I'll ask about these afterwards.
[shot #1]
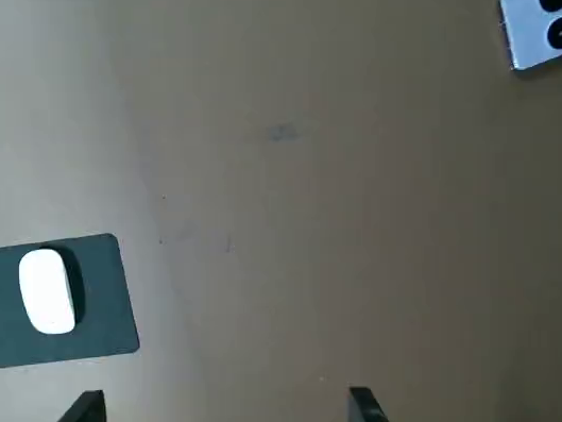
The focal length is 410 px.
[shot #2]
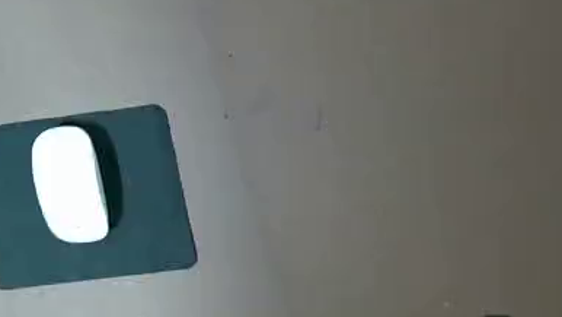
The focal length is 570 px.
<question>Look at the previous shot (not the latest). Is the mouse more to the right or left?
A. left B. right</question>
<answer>A</answer>
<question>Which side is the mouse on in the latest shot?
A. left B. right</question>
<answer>A</answer>
